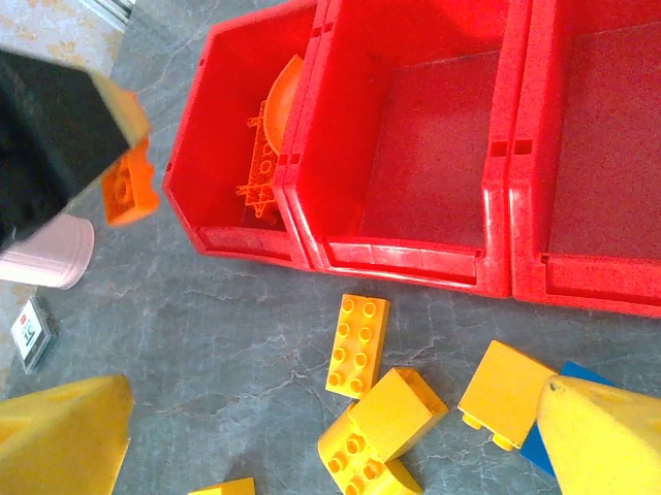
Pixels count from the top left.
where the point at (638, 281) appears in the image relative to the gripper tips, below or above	Above.
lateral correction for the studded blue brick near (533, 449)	Right.
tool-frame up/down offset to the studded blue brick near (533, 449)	8.6 cm down.
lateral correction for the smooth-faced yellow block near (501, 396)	Right.
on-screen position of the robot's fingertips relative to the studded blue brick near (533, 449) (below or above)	Above.
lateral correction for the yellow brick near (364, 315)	Right.
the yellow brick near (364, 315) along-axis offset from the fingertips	14.7 cm.
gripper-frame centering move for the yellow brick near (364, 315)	1.9 cm right, 8.3 cm down.
